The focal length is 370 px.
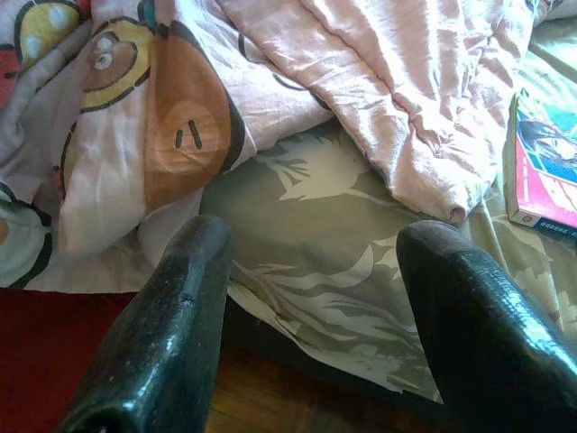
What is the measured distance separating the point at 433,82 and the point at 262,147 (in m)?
0.158

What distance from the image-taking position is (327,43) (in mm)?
278

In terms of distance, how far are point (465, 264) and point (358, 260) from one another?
217 mm

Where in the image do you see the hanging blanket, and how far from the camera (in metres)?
(180, 118), 0.230 metres

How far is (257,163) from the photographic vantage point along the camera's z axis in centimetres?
28.6

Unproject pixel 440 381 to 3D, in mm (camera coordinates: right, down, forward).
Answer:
(32, 35, 76)

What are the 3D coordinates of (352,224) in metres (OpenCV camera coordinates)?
(0.049, 0.007, 0.280)

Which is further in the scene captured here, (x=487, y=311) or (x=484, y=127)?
(x=484, y=127)

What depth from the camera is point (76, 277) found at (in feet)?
1.004

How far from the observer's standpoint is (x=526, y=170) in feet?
0.952

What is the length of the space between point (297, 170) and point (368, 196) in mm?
58

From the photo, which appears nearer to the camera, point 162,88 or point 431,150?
point 162,88

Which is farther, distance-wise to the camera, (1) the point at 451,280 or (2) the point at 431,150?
(2) the point at 431,150

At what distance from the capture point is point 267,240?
299 millimetres

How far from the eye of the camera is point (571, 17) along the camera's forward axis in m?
0.468

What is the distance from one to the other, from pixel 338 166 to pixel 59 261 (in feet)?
0.776

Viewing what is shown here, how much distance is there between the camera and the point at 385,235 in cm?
27.7

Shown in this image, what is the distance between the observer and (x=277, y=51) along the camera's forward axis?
272 millimetres
